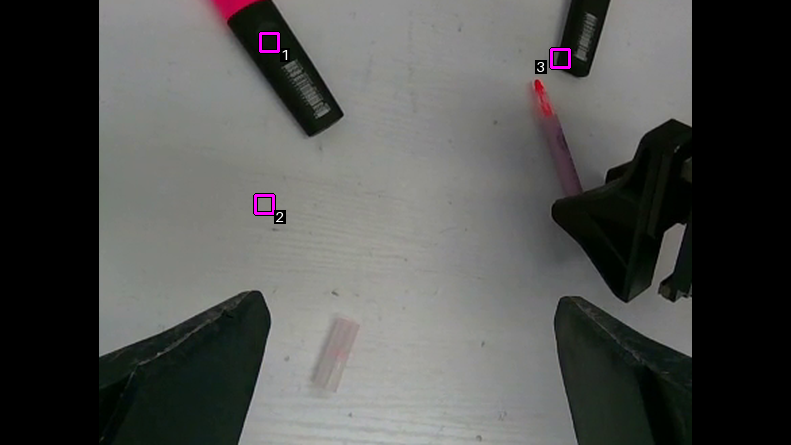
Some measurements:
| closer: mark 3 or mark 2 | Mark 2 |
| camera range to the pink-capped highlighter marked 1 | 288 mm |
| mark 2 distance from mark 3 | 212 mm |
